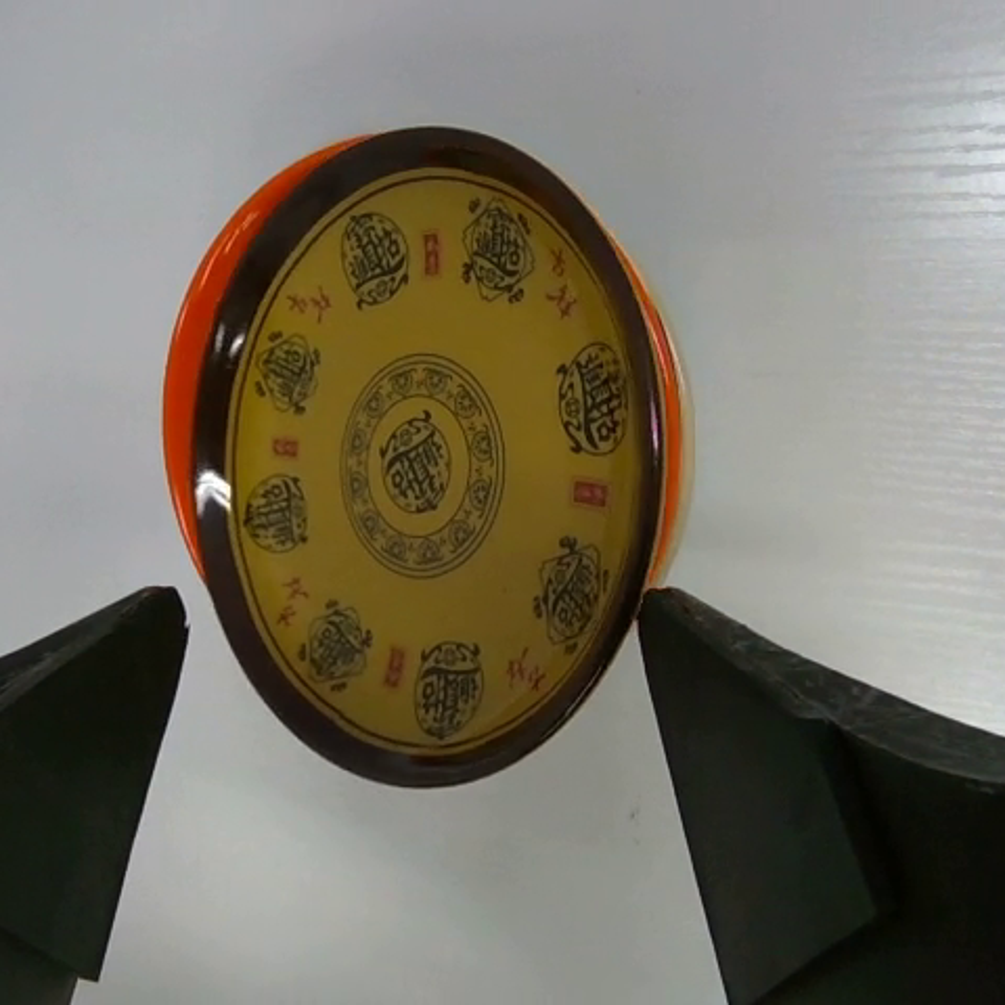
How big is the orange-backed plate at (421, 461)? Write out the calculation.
Real span ≈ 15.5 cm
Edges: (312, 159), (549, 734)
Span in pixels = √((549 − 312)² + (734 − 159)²) = 622 px
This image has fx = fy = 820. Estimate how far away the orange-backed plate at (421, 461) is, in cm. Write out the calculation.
Distance from the camera = focal length × real span ÷ span in pixels = 820 × 15.5 ÷ 622 = 20.4 cm
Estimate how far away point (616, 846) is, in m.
0.234
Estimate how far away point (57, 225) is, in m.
0.299
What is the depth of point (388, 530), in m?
0.219
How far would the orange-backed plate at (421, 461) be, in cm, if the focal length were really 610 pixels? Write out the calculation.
Distance from the camera = focal length × real span ÷ span in pixels = 610 × 15.5 ÷ 622 = 15.2 cm
